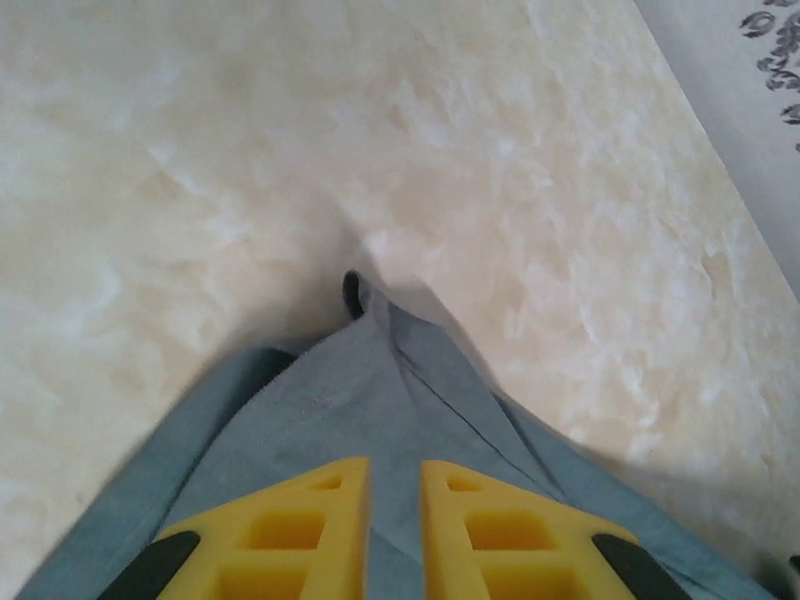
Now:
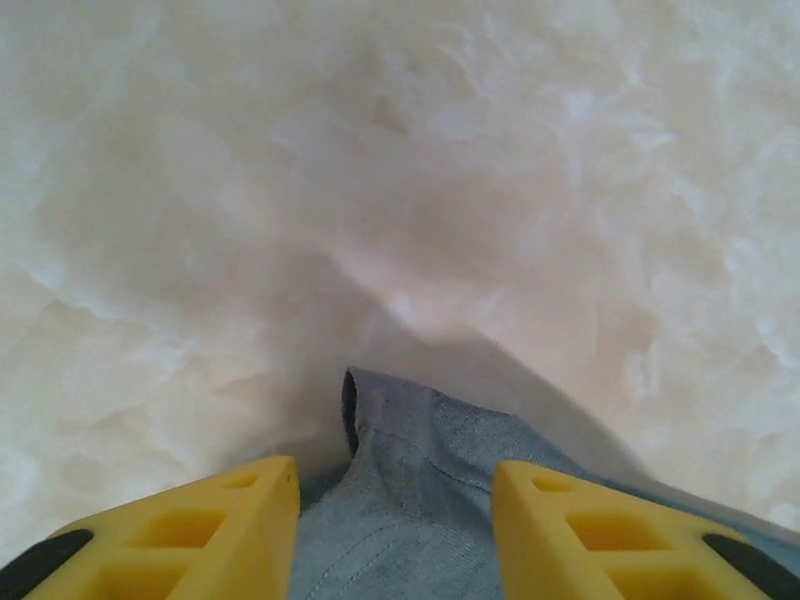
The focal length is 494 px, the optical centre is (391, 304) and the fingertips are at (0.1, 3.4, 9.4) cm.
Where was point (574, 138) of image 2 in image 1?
[499, 166]
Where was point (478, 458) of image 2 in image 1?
[416, 351]
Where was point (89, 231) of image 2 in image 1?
[196, 131]
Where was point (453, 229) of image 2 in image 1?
[421, 201]
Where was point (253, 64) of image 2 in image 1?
[325, 58]
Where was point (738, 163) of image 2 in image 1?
[584, 210]
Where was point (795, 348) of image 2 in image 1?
[598, 330]
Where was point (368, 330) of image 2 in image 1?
[359, 249]
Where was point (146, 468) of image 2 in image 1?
[197, 304]
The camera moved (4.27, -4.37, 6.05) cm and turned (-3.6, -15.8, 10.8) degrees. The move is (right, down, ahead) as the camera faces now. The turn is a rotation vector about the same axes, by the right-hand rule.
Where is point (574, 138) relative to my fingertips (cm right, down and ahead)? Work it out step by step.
Match in image 1: (499, 166)
Lens distortion: small
With the camera's turn undone = (499, 166) rotated by (3.6, 15.8, -10.8) degrees = (623, 82)
Shift in y = 82 − 138 = -56 px
Pixels from centre = 82 − 304 = -222 px
Depth = (focal length × move down − pixels from centre × move ahead) / shift = (494 × (-4.37) − (-222) × 6.05) / (-56) = (-2158.78 − (-1343.1)) / (-56) = -815.68 / (-56) = 14.6 cm
Right of the camera = (x − centre x) × depth / focal length = (574 − 391) × 14.6 / 494 = 5.4 cm
Down from the camera = (y − centre y) × depth / focal length = (138 − 304) × 14.6 / 494 = -4.9 cm
Offset = (right, down, depth) − fingertips = (5.4, -4.9, 14.6) − (0.1, 3.4, 9.4) = (5.3, -8.3, 5.2) cm
Is that point where the fingertips would close? no
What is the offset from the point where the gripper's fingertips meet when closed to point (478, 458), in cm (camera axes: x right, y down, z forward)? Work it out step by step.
Match in image 1: (416, 351)
Lens distortion: small
With the camera's turn undone = (416, 351) rotated by (3.6, 15.8, -10.8) degrees = (563, 302)
Shift in y = 302 − 458 = -156 px
Pixels from centre = 302 − 304 = -2 px
Depth = (focal length × move down − pixels from centre × move ahead) / shift = (494 × (-4.37) − (-2) × 6.05) / (-156) = (-2158.78 − (-12.1)) / (-156) = -2146.68 / (-156) = 13.8 cm
Right of the camera = (x − centre x) × depth / focal length = (478 − 391) × 13.8 / 494 = 2.4 cm
Down from the camera = (y − centre y) × depth / focal length = (458 − 304) × 13.8 / 494 = 4.3 cm
Offset = (right, down, depth) − fingertips = (2.4, 4.3, 13.8) − (0.1, 3.4, 9.4) = (2.3, 0.9, 4.4) cm
Is that point where the fingertips would close? no
